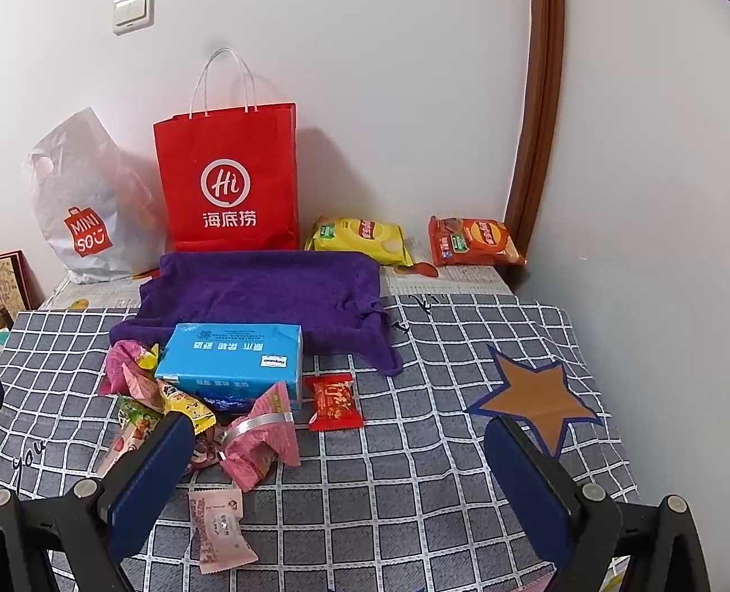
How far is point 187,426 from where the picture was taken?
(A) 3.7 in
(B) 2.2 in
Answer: (A)
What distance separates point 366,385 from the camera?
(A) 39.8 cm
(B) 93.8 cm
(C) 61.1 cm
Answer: (A)
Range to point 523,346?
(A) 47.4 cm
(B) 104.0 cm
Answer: (A)
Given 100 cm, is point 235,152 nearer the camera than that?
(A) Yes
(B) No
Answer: (A)
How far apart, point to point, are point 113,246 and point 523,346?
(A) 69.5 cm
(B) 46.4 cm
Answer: (A)
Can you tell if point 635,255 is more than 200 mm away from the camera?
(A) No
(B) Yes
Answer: (B)
